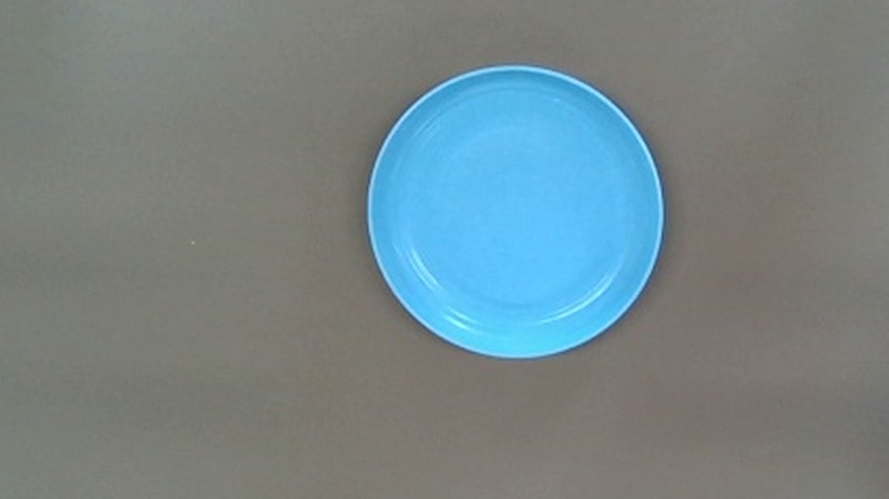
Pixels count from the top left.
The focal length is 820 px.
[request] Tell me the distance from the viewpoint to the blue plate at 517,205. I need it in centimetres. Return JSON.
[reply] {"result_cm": 56.6}
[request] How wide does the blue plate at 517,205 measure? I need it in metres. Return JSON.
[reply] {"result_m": 0.200}
